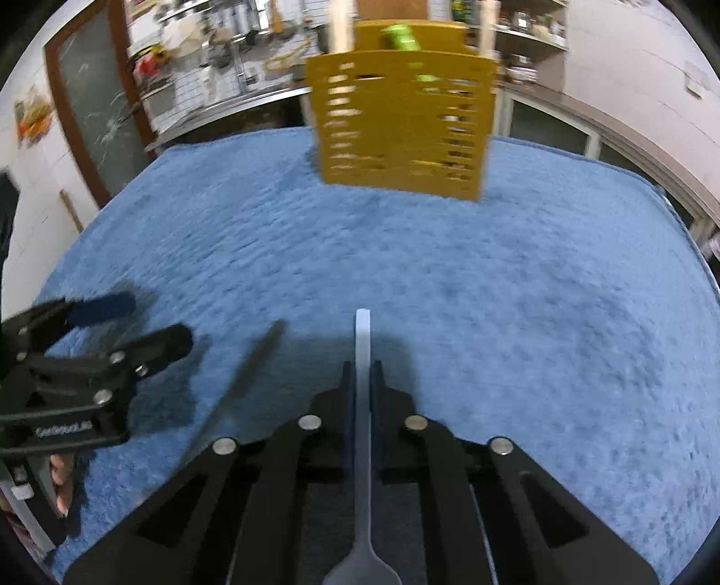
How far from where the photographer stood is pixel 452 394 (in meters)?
0.130

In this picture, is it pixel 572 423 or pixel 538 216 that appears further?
pixel 538 216

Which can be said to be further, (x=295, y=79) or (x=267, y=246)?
(x=295, y=79)

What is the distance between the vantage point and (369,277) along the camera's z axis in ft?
0.600

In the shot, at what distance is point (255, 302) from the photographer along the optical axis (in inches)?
7.00

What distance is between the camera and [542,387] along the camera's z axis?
0.123 metres

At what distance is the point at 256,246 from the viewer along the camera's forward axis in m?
0.215

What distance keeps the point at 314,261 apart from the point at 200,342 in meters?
0.099

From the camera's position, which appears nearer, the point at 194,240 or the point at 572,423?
the point at 572,423

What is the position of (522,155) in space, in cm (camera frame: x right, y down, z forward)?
(22.4, -19.0, 30.4)

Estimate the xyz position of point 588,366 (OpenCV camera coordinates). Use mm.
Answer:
(142, 45, 124)

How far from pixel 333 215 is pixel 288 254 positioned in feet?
0.180

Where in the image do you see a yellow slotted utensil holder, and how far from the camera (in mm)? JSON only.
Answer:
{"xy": [402, 120], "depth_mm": 194}

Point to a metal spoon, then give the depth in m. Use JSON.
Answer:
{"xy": [362, 406], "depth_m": 0.109}

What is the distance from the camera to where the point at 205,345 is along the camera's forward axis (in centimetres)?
15.9

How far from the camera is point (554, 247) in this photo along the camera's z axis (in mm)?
188

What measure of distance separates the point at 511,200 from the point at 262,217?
9.35 inches

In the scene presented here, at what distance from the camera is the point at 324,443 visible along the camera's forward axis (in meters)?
0.068

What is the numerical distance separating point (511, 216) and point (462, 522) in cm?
24.0
